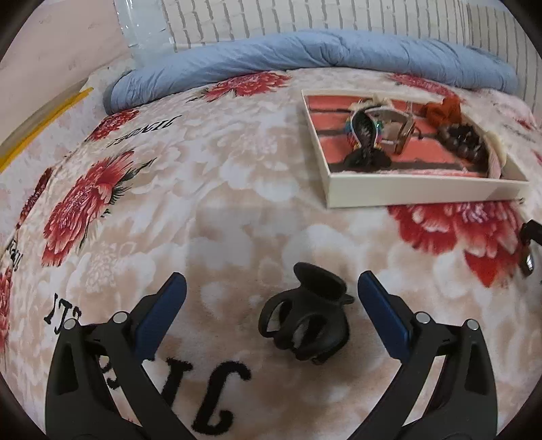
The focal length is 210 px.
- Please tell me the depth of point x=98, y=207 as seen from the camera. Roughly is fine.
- 0.23 m
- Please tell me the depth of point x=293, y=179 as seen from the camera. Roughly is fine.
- 0.20 m
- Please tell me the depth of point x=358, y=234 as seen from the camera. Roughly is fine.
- 0.15 m
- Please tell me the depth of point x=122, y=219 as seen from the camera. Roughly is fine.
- 0.20 m
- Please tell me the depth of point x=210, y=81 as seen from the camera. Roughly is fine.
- 0.60 m
